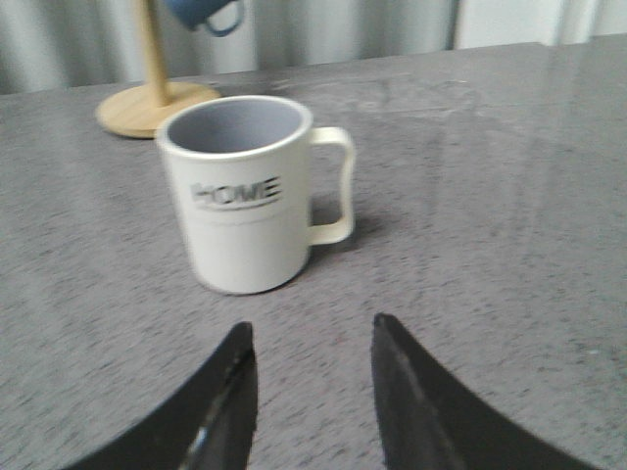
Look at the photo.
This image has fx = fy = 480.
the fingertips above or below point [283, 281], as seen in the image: below
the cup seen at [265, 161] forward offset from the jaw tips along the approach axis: 13 centimetres
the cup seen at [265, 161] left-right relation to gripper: left
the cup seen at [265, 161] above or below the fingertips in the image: above
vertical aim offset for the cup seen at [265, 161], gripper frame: up by 2 centimetres
